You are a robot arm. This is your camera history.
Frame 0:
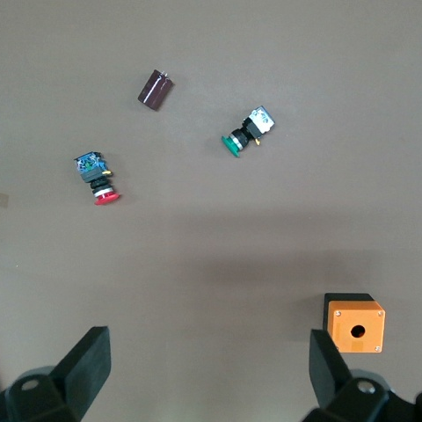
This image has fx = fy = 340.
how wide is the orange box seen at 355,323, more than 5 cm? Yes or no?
Yes.
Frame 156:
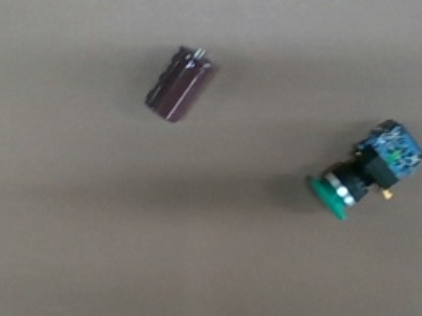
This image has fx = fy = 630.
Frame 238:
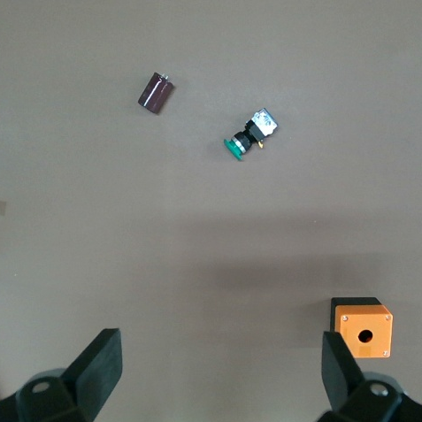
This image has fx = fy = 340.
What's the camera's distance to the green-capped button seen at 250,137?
About 50.1 cm.
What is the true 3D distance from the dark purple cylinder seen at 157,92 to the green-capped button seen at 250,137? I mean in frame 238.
About 15.0 cm.
